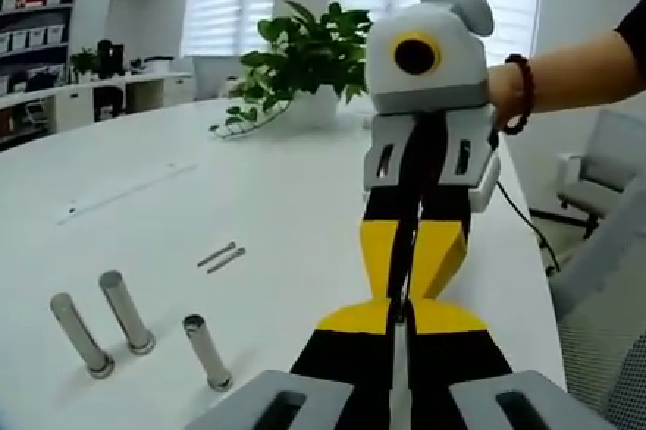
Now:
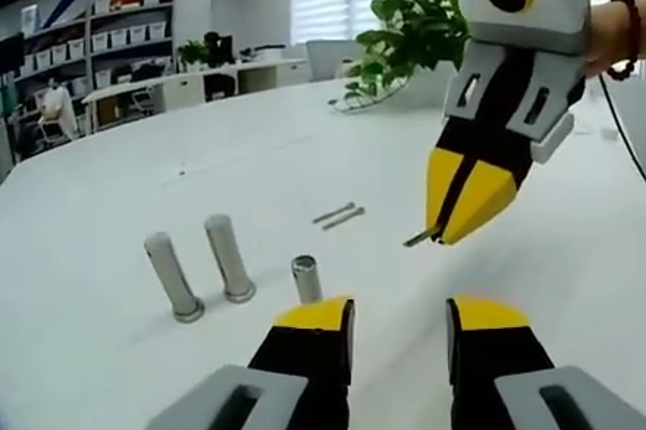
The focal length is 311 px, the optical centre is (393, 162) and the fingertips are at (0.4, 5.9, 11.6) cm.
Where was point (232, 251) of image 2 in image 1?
[128, 306]
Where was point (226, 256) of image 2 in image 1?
[124, 311]
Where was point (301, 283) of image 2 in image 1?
[196, 342]
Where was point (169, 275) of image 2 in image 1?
[76, 333]
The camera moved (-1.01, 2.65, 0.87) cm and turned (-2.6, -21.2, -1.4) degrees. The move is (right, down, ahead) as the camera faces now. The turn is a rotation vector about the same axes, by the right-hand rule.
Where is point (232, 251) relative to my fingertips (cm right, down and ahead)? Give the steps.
Same point in image 1: (128, 306)
Lens distortion: too large to triangulate
Estimated depth ≈ 18.3 cm
Right of the camera ≈ -10.8 cm
Down from the camera ≈ 6.0 cm
Offset = (right, down, depth) - fingertips = (-10.8, 6.0, 18.3) - (0.4, 5.9, 11.6) = (-11.2, 0.1, 6.7) cm
Would closing now pinch that exact spot? no
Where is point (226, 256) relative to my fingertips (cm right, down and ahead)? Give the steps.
Same point in image 1: (124, 311)
Lens distortion: too large to triangulate
Estimated depth ≈ 18.0 cm
Right of the camera ≈ -11.1 cm
Down from the camera ≈ 6.3 cm
Offset = (right, down, depth) - fingertips = (-11.1, 6.3, 18.0) - (0.4, 5.9, 11.6) = (-11.5, 0.4, 6.4) cm
Would closing now pinch that exact spot? no
